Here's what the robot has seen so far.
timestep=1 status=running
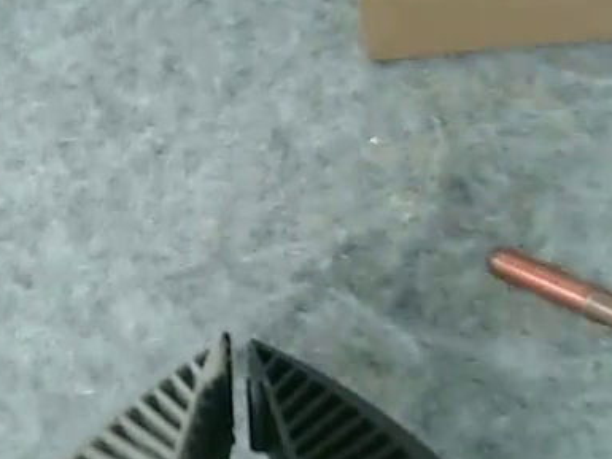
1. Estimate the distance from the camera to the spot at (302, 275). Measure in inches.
8.6
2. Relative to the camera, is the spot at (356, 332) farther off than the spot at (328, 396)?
yes
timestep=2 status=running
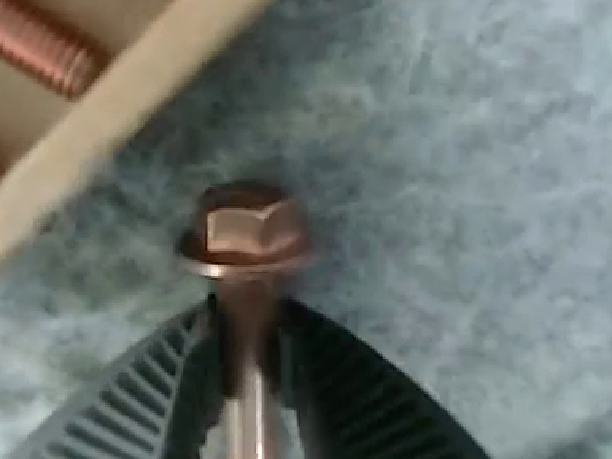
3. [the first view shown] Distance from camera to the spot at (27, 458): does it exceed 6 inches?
yes
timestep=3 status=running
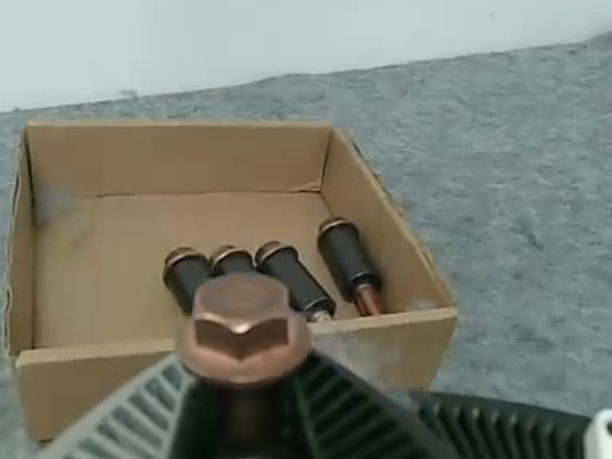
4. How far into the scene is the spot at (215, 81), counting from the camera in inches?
19.8
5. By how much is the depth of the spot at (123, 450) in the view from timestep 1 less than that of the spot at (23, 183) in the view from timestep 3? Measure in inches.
8.2
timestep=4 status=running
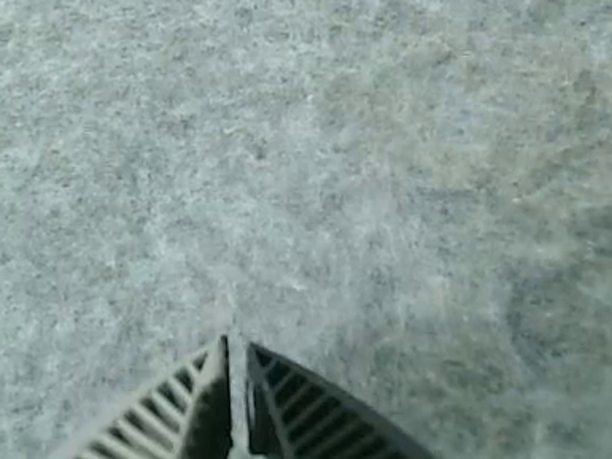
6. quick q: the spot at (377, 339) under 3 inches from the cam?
no
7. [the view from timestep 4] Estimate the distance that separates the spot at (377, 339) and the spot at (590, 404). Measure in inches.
2.0
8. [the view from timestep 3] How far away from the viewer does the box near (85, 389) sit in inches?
8.9
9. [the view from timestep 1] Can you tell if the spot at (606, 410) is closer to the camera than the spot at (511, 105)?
yes
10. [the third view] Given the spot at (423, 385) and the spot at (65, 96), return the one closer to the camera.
spot at (423, 385)
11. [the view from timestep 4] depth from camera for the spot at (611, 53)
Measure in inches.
8.1
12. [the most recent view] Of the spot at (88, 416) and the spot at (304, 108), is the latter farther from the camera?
yes
